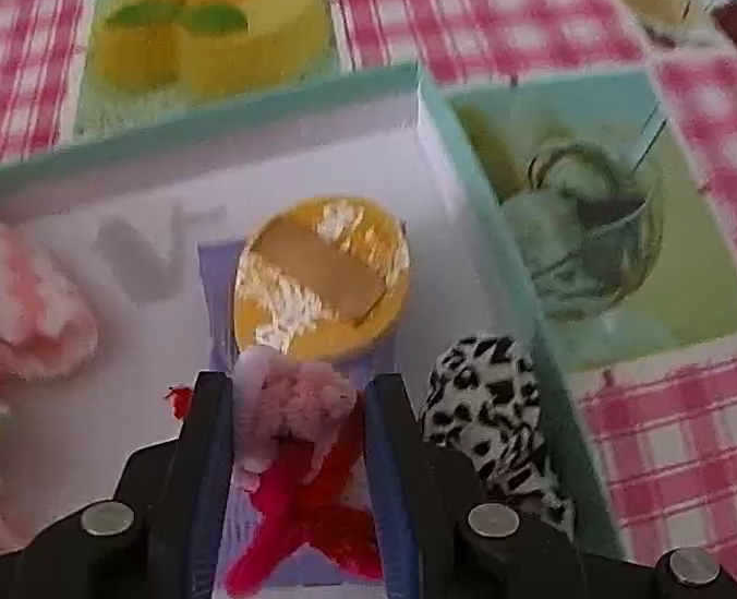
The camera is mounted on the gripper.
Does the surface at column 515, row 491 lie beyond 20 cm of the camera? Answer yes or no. no
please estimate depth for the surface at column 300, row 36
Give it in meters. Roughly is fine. 0.26 m
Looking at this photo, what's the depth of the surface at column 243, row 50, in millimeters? 259 mm
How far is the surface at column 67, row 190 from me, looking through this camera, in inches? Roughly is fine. 9 in
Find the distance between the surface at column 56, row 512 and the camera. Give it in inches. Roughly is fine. 7 in
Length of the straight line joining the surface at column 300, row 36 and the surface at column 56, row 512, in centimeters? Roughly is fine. 20 cm
